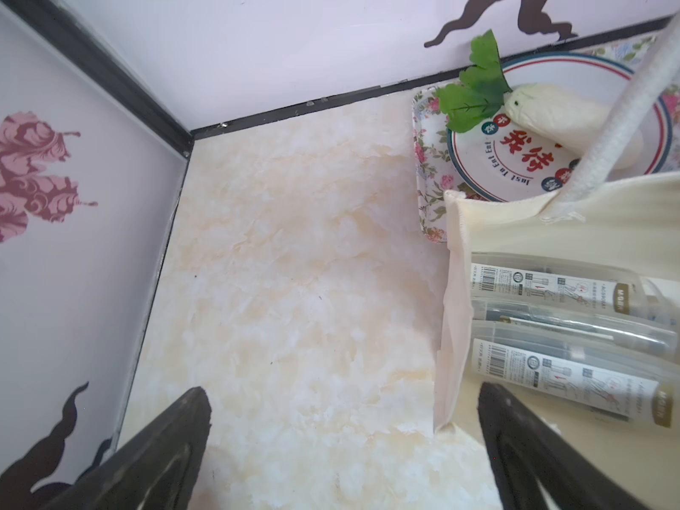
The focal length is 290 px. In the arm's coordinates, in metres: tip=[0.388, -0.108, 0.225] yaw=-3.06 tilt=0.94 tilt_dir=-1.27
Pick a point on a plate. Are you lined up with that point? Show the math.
Plate: at (511, 163)
Going straight down, the gripper lands at: (402, 393)
Error right in the picture: about 0.141 m
Error up in the picture: about 0.214 m
Picture right, in the arm's axes = (cos(yaw), sin(yaw)) = (cos(-3.06), sin(-3.06)) = (-0.997, -0.082)
Picture up, in the arm's axes = (-sin(yaw), cos(yaw)) = (0.082, -0.997)
Move = error right * picture right + error up * picture up = 0.141 * (-0.997, -0.082) + 0.214 * (0.082, -0.997) = (-0.123, -0.225) m
New position = tip + move = (0.388, -0.108) + (-0.123, -0.225) = (0.265, -0.333) m
Length of the move = sqrt((-0.123)^2 + (-0.225)^2) = 0.256 m
Lined up (within 0.02 m)? 0.256 >= 0.02, so no
